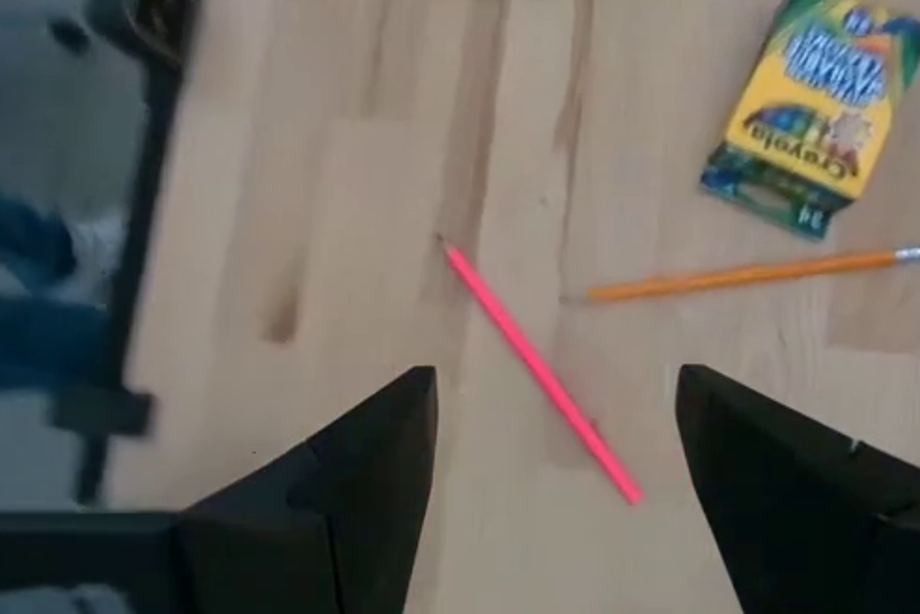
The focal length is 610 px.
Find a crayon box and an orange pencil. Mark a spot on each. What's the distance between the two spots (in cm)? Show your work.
Crayon box: at (790, 163), depth ≈ 29.5 cm
Orange pencil: at (670, 284), depth ≈ 31.6 cm
Offset in the image plane ≈ 8.0 cm
Depth offset = 31.6 − 29.5 = 2.1 cm
Straight-line distance = √(offset in the image plane² + depth offset²) = √(8.0² + 2.1²) = 8.3 cm
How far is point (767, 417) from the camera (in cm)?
8.2
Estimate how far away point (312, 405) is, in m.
0.32
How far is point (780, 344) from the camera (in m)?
0.31
